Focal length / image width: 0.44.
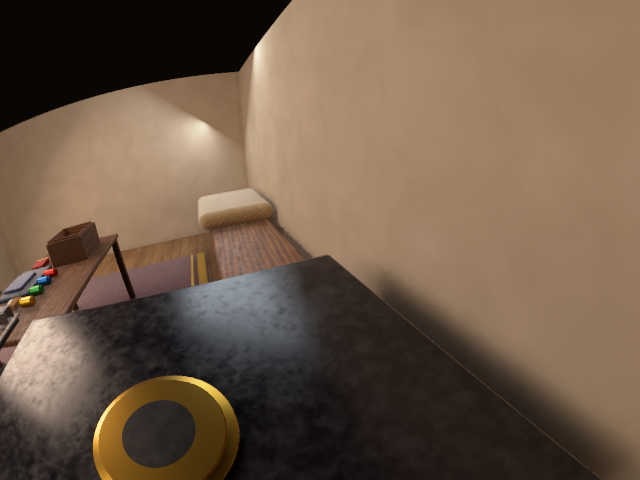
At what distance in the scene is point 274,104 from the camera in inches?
89.18

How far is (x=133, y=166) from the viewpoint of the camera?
11.020ft

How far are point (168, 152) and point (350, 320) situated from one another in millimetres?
3850

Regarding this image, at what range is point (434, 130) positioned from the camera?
2.668 ft

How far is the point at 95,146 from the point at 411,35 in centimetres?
423.8

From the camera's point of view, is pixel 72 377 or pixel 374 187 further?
pixel 374 187

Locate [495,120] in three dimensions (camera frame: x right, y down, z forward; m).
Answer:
(0.465, -0.317, 0.599)

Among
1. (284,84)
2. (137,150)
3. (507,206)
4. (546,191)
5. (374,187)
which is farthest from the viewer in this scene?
(137,150)

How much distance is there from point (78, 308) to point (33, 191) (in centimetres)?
236.8

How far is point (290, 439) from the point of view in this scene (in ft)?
1.507

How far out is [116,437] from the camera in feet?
1.252

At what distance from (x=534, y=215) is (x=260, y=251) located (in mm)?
1859

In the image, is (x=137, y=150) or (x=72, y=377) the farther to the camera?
(x=137, y=150)

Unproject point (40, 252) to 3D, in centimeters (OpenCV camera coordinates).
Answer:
(-452.7, 20.2, 295.1)

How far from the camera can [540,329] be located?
57.4 centimetres

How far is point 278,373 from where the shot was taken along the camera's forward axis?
632 millimetres

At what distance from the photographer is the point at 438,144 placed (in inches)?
32.08

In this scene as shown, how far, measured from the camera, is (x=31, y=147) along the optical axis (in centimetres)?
244.5

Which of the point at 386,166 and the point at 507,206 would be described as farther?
the point at 386,166

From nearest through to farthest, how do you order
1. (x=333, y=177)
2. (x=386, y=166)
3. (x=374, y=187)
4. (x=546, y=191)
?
(x=546, y=191)
(x=386, y=166)
(x=374, y=187)
(x=333, y=177)

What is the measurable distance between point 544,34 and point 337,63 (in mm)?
1035

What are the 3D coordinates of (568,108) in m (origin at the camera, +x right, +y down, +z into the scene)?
(0.551, -0.291, 0.401)

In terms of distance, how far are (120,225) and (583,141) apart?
476.7cm
